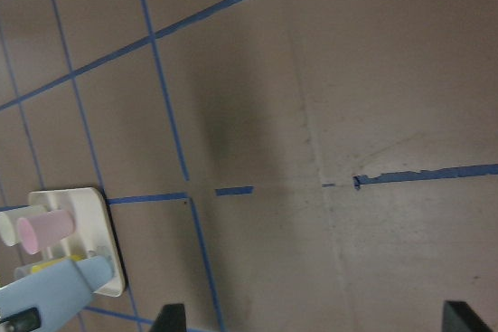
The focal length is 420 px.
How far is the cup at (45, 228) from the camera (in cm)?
81.5
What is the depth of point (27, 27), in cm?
80.0
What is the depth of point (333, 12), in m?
0.437
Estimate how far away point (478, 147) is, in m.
0.386
